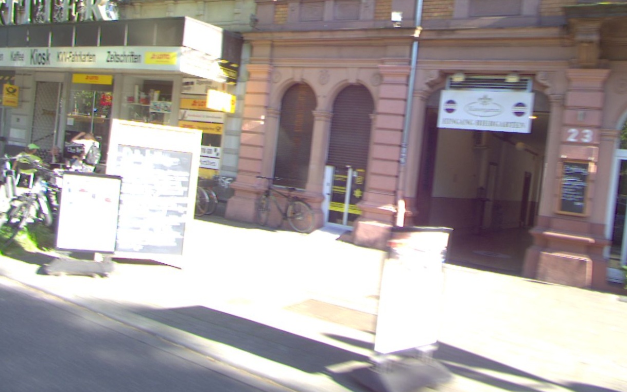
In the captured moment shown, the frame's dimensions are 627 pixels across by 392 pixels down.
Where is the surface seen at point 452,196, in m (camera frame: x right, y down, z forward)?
(3.92, 0.01, 13.97)

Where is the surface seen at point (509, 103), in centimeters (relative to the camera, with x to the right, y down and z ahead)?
(380, -172, 947)

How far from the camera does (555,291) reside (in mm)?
7564

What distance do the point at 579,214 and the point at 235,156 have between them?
799 cm

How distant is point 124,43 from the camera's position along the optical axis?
12.3 meters

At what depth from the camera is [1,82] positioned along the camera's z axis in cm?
1910

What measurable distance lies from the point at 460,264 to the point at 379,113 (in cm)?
342

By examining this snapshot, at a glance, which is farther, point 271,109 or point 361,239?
point 271,109

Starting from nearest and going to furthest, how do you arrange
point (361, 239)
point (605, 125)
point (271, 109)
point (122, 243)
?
point (122, 243) < point (605, 125) < point (361, 239) < point (271, 109)

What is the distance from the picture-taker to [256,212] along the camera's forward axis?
1220 cm

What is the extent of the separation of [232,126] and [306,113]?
2065 mm

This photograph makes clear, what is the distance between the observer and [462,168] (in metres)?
14.4

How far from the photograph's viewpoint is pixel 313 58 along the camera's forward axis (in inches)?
453

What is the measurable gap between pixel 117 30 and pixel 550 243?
34.6ft

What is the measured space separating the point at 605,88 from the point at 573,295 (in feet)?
11.5

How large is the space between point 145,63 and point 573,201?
9471 millimetres

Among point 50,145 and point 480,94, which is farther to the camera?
point 50,145

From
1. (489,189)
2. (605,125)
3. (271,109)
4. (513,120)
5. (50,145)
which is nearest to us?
(605,125)

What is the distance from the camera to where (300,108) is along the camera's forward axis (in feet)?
39.7

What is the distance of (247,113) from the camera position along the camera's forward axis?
1239 centimetres

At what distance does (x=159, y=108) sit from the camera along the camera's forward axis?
1441 centimetres

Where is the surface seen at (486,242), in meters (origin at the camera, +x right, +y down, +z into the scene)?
(4.70, 1.23, 13.42)

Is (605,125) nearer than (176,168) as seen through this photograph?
No
